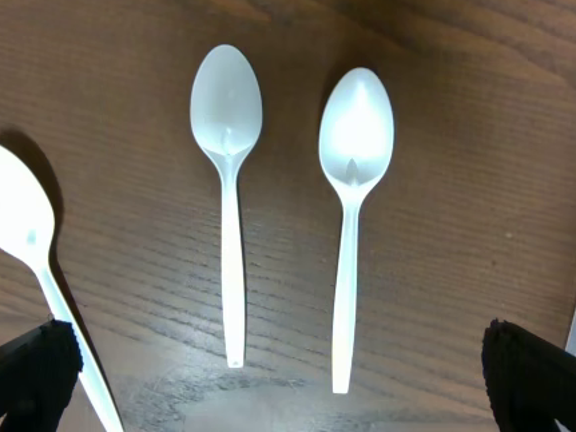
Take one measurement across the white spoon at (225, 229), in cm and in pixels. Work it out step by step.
True span: about 16.4 cm
Edges: (225, 46), (225, 355)
Apparent span = 355 - 46 = 309 px
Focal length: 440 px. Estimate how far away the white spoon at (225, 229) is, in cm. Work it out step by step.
Distance = focal length * true span / apparent span = 440 * 16.4 / 309 = 23.4 cm
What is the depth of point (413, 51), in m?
0.229
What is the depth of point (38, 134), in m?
0.231
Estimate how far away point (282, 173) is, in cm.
23.1
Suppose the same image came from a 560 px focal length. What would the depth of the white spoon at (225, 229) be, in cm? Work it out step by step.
Distance = focal length * true span / apparent span = 560 * 16.4 / 309 = 29.7 cm
